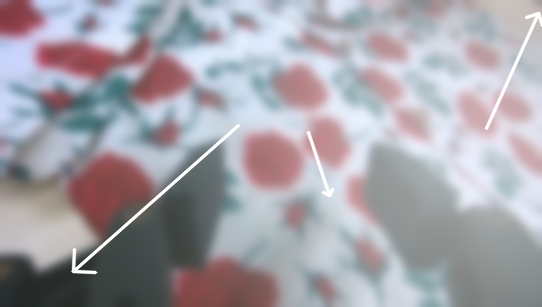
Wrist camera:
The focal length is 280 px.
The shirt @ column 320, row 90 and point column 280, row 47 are 4.1cm apart.
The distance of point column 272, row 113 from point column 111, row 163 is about 8.2cm.
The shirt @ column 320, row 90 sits 17.0cm from the camera.
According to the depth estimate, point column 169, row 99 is 14.4cm from the camera.
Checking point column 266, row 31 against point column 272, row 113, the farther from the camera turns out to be point column 266, row 31.
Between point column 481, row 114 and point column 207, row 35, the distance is 19.5cm.
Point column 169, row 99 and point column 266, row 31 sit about 8.7cm from each other.
